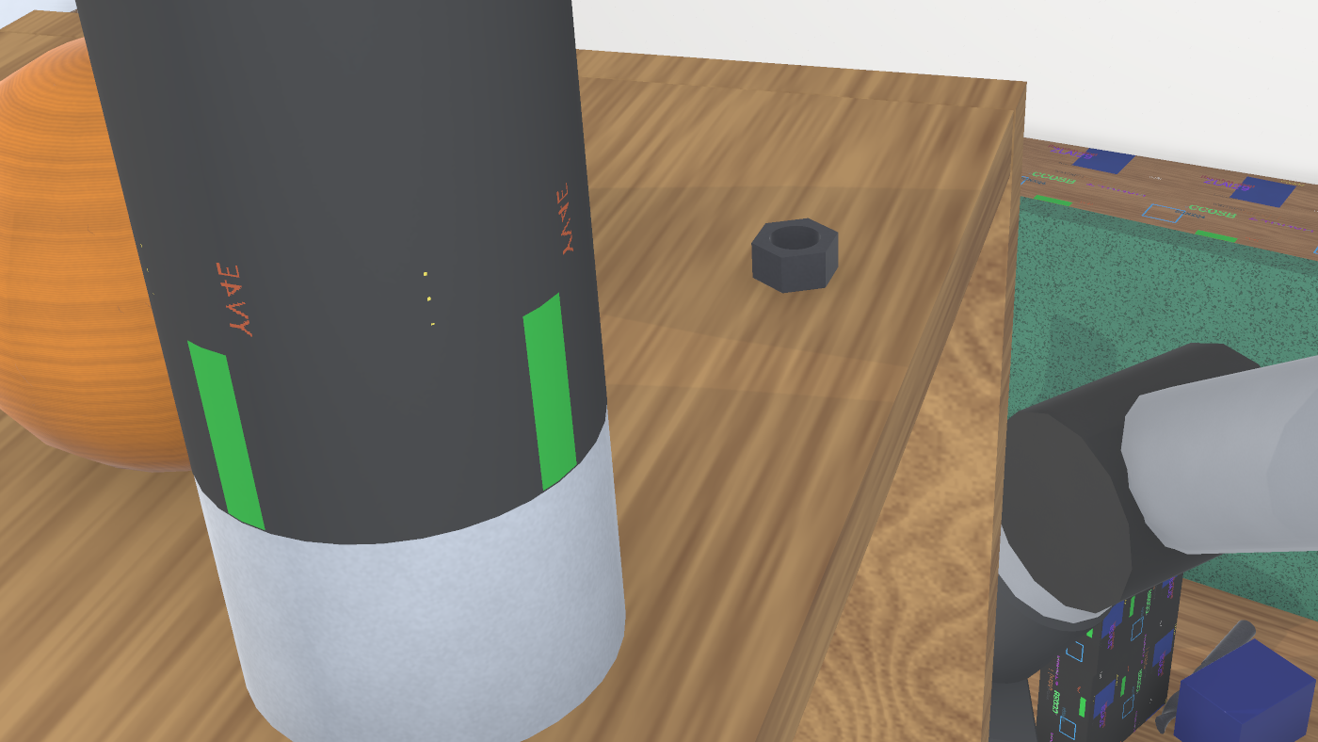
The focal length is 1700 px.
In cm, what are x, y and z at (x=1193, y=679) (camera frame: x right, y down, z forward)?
(32.1, 18.5, 102.4)

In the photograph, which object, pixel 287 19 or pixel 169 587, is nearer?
pixel 287 19

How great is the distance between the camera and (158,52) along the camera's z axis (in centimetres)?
19.0

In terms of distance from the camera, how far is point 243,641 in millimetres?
247

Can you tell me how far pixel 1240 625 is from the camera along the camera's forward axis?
111.1 cm

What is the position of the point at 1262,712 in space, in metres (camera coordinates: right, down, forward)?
(0.354, 0.200, 0.999)

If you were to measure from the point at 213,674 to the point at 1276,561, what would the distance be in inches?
38.95

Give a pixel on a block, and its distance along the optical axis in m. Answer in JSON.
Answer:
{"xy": [1245, 699], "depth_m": 1.008}

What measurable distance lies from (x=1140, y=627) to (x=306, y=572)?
852 mm

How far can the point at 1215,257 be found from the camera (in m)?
1.047

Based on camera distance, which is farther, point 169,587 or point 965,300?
point 965,300

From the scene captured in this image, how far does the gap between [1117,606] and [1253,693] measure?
11.6cm

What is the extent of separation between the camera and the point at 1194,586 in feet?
3.830

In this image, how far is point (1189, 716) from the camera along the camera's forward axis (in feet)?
3.376

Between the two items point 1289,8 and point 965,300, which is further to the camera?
point 1289,8

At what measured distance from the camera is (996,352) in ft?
1.517

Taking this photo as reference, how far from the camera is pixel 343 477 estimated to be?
0.216m
